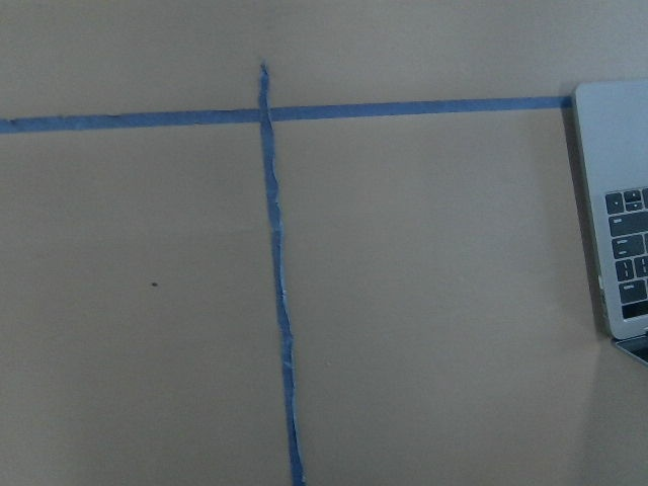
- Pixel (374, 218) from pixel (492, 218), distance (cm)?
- Approximately 9.9cm.
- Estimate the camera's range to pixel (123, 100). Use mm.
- Approximately 321mm.
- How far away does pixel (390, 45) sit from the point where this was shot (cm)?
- Approximately 36.6cm.
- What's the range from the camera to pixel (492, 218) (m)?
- Approximately 0.377m.
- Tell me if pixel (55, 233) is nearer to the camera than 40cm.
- Yes.
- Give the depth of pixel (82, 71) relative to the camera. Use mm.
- Approximately 316mm.
